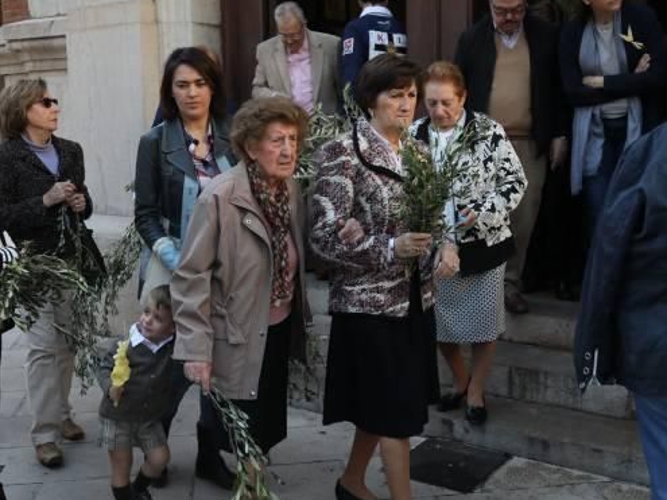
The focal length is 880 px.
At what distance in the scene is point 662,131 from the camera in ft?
8.00

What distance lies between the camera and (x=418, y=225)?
11.1 feet

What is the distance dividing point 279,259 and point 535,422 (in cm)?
196

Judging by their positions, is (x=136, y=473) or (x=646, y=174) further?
(x=136, y=473)

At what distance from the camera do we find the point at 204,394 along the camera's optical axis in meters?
3.43

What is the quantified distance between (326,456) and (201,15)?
12.5 feet

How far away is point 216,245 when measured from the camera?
3.26 m

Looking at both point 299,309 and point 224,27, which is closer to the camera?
point 299,309

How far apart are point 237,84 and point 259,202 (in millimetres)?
4092

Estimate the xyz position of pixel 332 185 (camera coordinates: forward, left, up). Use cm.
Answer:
(341, 0, 25)

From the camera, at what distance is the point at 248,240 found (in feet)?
10.8

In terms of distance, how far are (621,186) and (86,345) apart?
106 inches

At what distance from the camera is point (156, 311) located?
3622 millimetres

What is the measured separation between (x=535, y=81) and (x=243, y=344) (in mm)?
2752

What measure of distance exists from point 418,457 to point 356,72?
2651 mm

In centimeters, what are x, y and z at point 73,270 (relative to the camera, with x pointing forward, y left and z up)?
(395, 116, -9)

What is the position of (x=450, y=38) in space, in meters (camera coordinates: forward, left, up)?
(5.94, -0.79, 1.42)

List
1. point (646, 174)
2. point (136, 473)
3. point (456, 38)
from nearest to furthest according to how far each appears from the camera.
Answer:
point (646, 174)
point (136, 473)
point (456, 38)

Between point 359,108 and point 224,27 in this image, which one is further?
point 224,27

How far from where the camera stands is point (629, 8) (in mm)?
4934

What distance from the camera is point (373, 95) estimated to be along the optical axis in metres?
3.44

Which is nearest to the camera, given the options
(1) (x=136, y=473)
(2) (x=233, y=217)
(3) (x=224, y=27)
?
(2) (x=233, y=217)

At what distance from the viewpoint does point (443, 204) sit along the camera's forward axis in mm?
3355
